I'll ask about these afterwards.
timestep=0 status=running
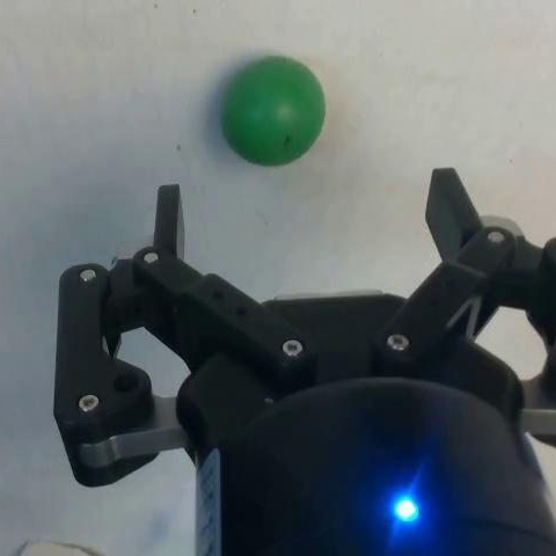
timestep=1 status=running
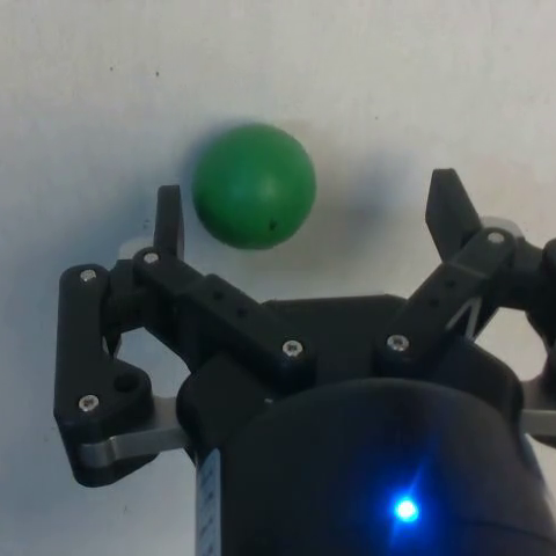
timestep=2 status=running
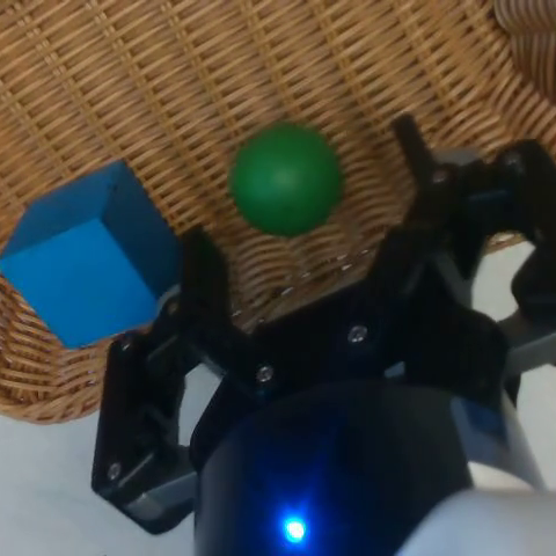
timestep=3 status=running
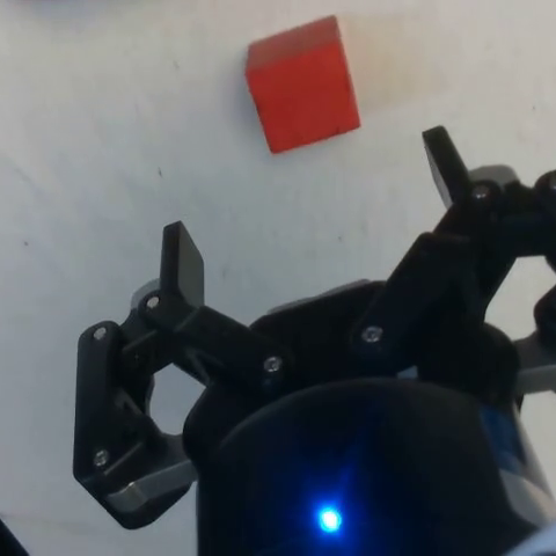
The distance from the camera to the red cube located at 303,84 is 357 mm.
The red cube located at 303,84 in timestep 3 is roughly 50 mm across.
